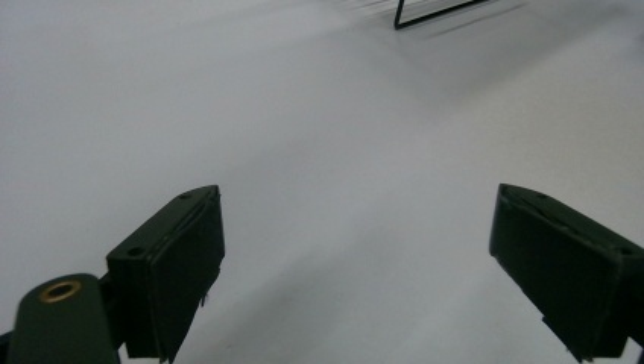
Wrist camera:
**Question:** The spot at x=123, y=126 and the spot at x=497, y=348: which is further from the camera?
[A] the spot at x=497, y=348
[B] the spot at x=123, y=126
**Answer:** [B] the spot at x=123, y=126

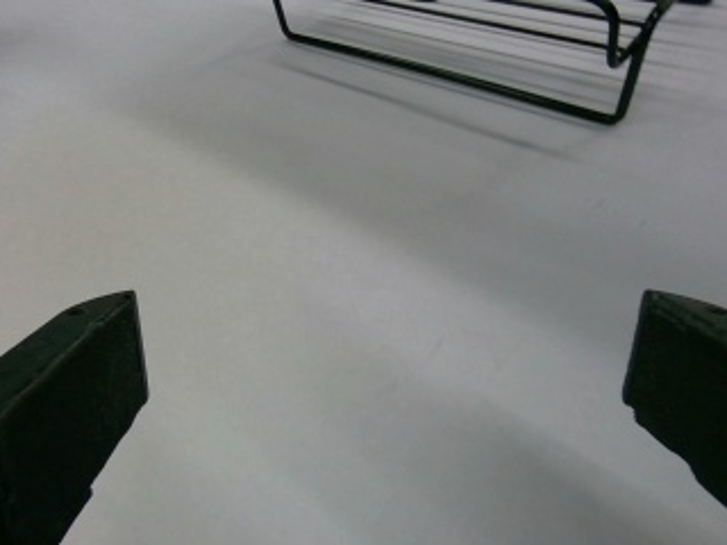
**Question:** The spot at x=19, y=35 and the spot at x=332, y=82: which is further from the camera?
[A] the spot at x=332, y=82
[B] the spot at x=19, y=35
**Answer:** [B] the spot at x=19, y=35

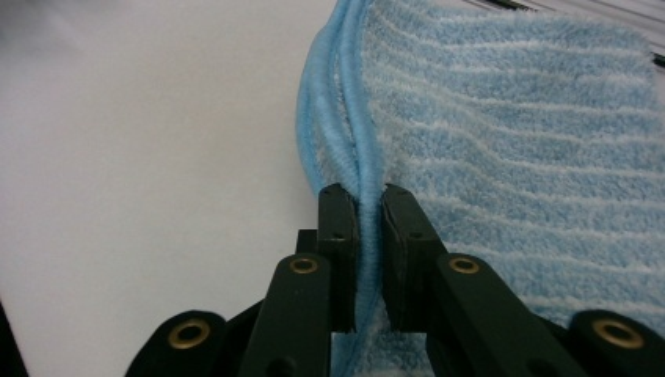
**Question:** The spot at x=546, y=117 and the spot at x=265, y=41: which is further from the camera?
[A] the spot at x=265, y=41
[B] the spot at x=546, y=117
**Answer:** [A] the spot at x=265, y=41

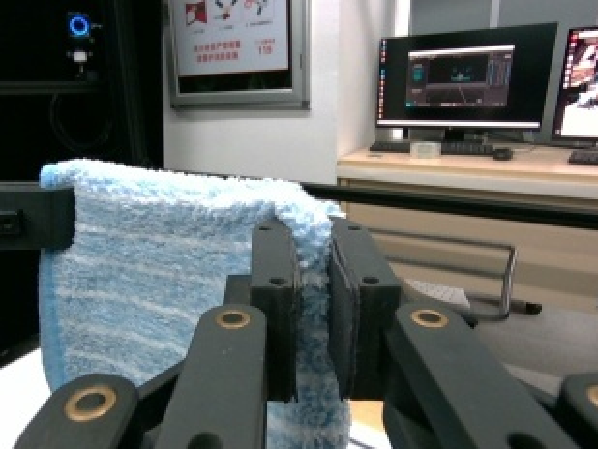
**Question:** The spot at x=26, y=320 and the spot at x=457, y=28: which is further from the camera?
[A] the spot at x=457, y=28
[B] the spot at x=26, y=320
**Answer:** [A] the spot at x=457, y=28

